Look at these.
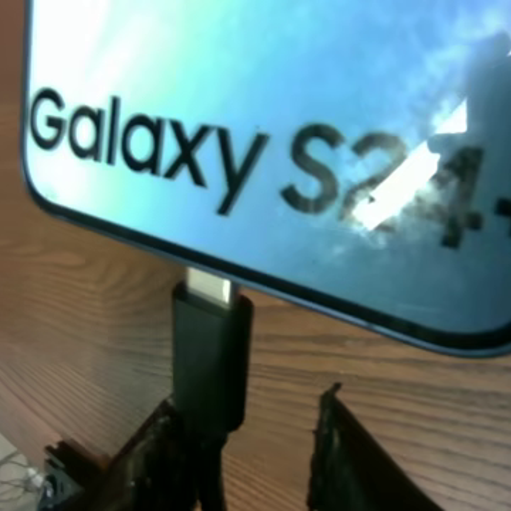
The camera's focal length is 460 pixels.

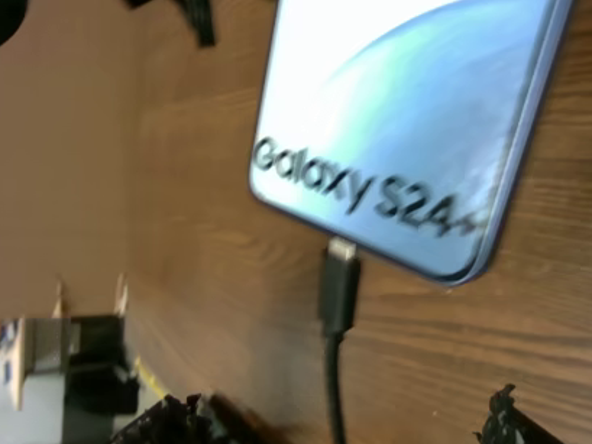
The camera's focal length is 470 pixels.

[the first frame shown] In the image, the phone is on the right.
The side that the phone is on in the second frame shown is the right.
